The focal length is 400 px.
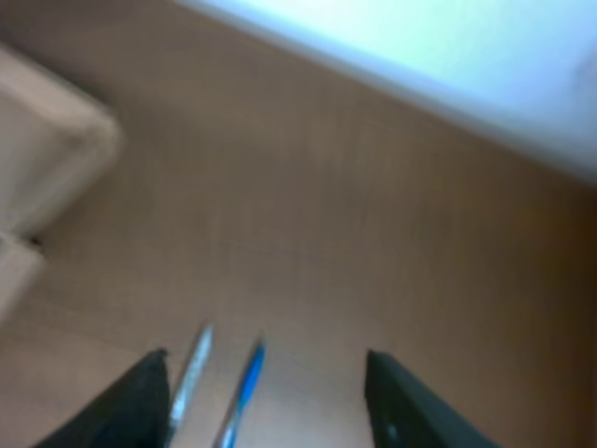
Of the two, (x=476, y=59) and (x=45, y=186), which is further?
(x=476, y=59)

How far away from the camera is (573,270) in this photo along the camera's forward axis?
58.2cm

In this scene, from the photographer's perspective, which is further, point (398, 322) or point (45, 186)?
point (398, 322)

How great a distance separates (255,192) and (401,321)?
22.7 cm

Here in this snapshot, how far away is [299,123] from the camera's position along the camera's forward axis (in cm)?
48.4

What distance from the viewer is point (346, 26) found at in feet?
1.589

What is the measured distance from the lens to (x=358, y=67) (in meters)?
0.524

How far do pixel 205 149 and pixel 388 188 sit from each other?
0.744 feet

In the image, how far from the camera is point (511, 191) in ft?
1.869

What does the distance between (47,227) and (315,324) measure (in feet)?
0.963

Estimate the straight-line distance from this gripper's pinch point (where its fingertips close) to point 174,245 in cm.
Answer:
34.2

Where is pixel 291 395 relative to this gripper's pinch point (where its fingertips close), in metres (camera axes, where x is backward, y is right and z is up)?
(-0.333, -0.001, -0.147)

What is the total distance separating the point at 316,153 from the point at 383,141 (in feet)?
0.309

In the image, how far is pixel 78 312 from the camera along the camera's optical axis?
1.229ft

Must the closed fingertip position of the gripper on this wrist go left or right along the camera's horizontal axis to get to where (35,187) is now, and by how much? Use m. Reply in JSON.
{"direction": "left", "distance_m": 0.210}

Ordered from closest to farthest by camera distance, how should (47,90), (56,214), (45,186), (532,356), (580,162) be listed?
(45,186) < (47,90) < (56,214) < (532,356) < (580,162)

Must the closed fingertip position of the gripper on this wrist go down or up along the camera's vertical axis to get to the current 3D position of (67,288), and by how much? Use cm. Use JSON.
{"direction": "down", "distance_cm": 2.8}

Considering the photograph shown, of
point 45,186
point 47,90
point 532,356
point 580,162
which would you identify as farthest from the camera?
point 580,162

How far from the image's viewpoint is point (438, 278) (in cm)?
50.9

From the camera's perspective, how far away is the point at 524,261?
21.90 inches

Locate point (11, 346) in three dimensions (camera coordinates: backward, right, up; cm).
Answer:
(-35.2, -26.4, -11.3)

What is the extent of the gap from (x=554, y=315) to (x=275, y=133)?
1.439 ft

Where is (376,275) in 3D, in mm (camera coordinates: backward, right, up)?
(-482, 90, -61)

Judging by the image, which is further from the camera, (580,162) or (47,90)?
(580,162)

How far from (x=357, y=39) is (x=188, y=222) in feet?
1.002

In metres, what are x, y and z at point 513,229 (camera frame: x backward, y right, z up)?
(-0.559, 0.286, -0.007)

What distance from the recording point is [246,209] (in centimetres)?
44.5
